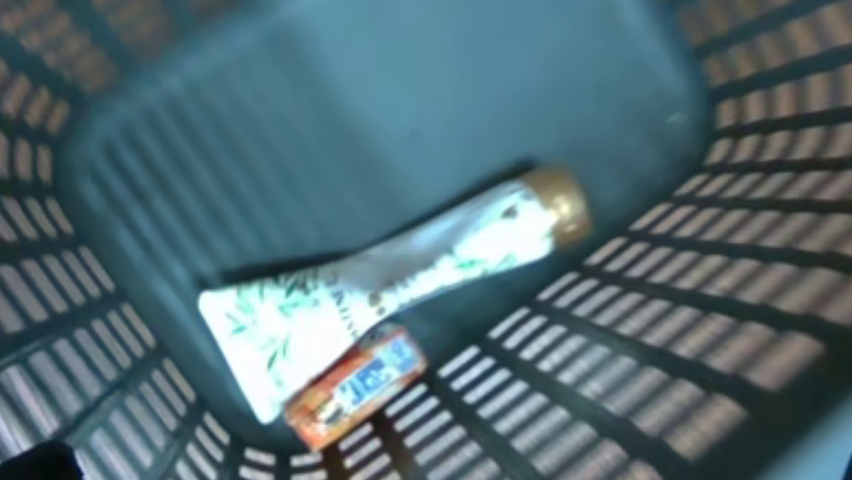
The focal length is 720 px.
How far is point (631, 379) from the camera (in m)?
0.290
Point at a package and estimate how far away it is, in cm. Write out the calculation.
Position in the image: (379, 368)
Opposite edges: (299, 432), (411, 339)
Size in pixels = sqrt((411 - 299)**2 + (432 - 339)**2) = 146 px
Real size ~ 7.3 cm
Depth = focal length * real size / size in pixels = 720 * 7.3 / 146 = 36.0 cm
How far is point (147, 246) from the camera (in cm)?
39.7
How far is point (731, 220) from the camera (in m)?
0.370
